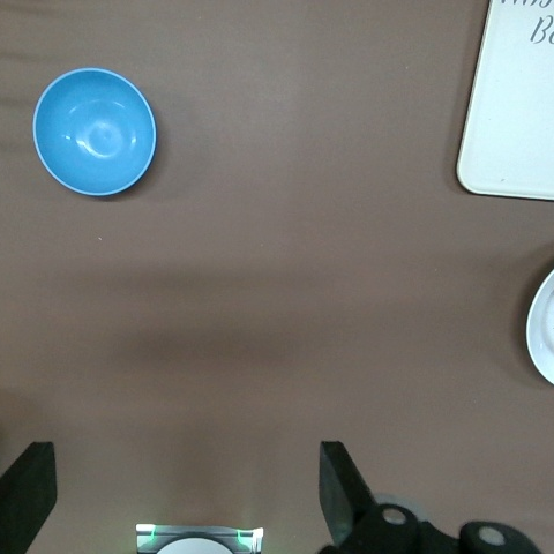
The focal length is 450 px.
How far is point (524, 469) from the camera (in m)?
0.667
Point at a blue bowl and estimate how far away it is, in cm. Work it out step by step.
Pixel: (94, 120)
Edges: (94, 68), (94, 195)
Size in the image = 195 - 68 = 127 px
True size ≈ 13.5 cm
Depth = focal length × true size / size in the image = 450 × 13.5 / 127 = 47.8 cm
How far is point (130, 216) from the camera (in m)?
0.562
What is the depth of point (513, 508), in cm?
68.4
